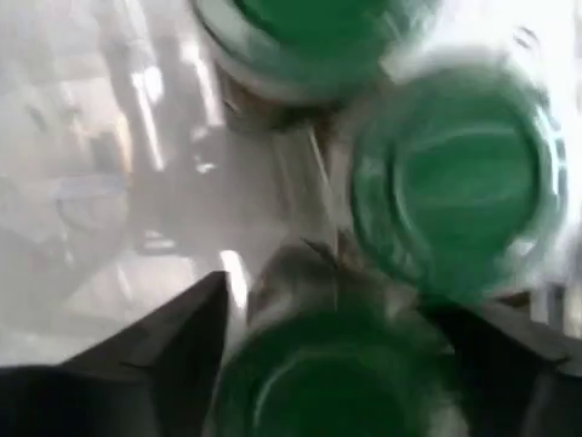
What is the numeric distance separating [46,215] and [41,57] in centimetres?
6.5

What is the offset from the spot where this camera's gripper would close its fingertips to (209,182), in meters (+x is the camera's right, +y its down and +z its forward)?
(-0.046, -0.035, 0.067)

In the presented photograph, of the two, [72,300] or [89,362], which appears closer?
[89,362]

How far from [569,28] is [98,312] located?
0.258 meters

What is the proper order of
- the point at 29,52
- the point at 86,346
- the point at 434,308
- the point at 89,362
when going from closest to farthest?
the point at 89,362
the point at 434,308
the point at 29,52
the point at 86,346

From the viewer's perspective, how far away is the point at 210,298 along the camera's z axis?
0.085 meters

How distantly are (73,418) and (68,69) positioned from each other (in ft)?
0.529

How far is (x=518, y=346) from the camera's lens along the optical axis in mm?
64

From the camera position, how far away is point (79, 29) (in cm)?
15.8

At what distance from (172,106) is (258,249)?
7.4cm

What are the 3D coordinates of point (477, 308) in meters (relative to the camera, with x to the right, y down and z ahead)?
(0.037, 0.018, 0.079)

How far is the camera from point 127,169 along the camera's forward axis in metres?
0.170

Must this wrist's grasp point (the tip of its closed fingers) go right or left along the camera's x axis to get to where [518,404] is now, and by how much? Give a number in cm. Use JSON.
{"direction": "right", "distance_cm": 2.8}

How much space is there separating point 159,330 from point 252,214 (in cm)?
11.3

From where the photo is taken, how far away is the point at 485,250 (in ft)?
0.246

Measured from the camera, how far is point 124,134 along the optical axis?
167 millimetres

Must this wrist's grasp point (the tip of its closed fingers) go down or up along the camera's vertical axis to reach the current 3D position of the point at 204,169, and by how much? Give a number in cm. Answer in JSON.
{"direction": "up", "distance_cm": 4.1}

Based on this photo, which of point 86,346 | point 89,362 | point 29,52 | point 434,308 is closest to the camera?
point 89,362

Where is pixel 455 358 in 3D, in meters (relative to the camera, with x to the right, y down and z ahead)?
(0.034, 0.029, 0.082)

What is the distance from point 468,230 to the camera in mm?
75

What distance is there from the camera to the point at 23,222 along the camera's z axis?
167 millimetres

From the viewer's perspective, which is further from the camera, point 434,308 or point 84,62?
point 84,62

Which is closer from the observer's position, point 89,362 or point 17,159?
point 89,362

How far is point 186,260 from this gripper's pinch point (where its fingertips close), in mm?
91

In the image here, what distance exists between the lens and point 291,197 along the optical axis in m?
0.176

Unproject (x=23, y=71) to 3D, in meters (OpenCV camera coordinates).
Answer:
(-0.109, -0.060, 0.158)
